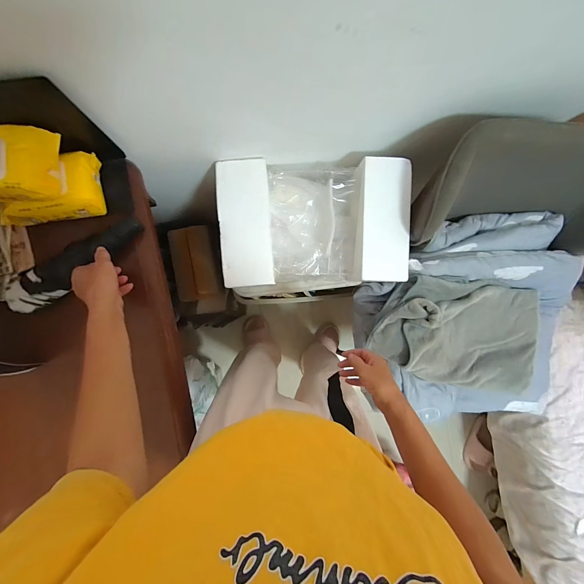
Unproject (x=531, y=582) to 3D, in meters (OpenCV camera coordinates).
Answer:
(0.932, 1.128, 1.119)

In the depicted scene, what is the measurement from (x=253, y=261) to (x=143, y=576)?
0.53 m

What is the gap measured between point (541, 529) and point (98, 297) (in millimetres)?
1616

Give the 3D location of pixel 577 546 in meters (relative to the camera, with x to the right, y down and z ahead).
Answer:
(0.990, 0.885, 0.999)

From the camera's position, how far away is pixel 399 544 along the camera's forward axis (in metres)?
0.21

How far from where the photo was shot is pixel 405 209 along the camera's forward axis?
0.66 metres

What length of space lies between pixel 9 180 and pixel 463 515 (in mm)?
734

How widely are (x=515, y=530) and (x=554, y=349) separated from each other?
769 mm

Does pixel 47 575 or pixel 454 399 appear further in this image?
pixel 454 399

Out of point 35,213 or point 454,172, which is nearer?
point 35,213

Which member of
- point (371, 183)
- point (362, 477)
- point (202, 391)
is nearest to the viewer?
point (362, 477)

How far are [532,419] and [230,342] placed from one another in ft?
4.15

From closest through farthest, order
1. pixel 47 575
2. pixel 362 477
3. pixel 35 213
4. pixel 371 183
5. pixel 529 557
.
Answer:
pixel 47 575 < pixel 362 477 < pixel 35 213 < pixel 371 183 < pixel 529 557

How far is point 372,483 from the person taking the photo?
27.6 centimetres

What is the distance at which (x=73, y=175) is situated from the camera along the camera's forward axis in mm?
484

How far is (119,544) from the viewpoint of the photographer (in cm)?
19.3

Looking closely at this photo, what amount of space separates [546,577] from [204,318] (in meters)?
1.60

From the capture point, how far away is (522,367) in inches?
28.20

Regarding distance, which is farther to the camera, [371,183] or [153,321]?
[371,183]

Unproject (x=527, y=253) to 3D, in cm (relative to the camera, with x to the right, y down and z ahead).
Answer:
(58.6, -9.6, 71.6)

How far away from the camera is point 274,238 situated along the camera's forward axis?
702mm

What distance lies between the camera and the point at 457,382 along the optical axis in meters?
0.75

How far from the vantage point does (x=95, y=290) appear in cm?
41.8
